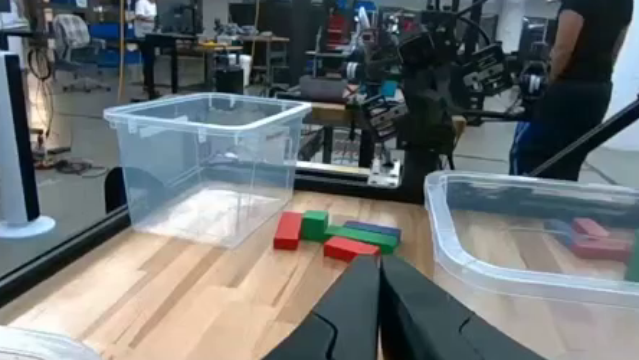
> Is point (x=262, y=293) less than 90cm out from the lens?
Yes.
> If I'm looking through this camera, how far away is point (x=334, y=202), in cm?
It's 73.6cm away.
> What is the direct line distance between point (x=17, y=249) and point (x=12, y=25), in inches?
Straight line: 94.6in.
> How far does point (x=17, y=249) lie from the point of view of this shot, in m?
2.371m from the camera.
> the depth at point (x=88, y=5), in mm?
Close to 5002mm.
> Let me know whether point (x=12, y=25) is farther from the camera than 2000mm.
Yes.
